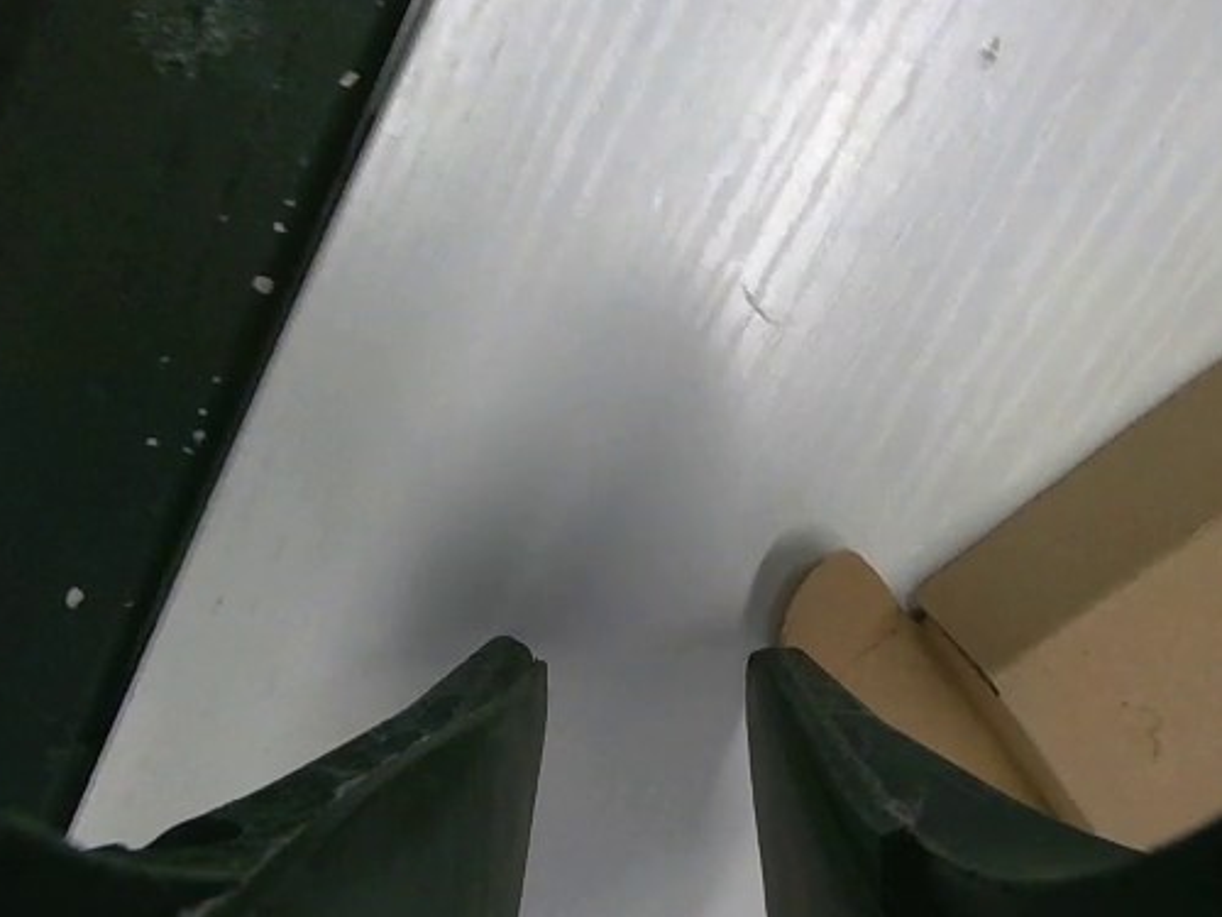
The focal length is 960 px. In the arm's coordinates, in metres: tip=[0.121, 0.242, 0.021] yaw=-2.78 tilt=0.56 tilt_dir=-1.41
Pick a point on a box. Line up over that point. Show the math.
Box: at (1198, 632)
Spot straight below the gripper: (636, 632)
Offset right in the image: about 0.075 m
Offset up in the image: about 0.011 m
Image right, in the arm's axes = (cos(yaw), sin(yaw)) = (cos(-2.78), sin(-2.78)) = (-0.935, -0.354)
Image up, in the arm's axes = (-sin(yaw), cos(yaw)) = (0.354, -0.935)
Move = offset right * image right + offset up * image up = 0.075 * (-0.935, -0.354) + 0.011 * (0.354, -0.935) = (-0.066, -0.037) m
Goal = tip + move = (0.121, 0.242) + (-0.066, -0.037) = (0.055, 0.205) m
Distance to move = sqrt((-0.066)^2 + (-0.037)^2) = 0.076 m
Lined up before moving (within 0.02 m)? 0.076 >= 0.02, so no
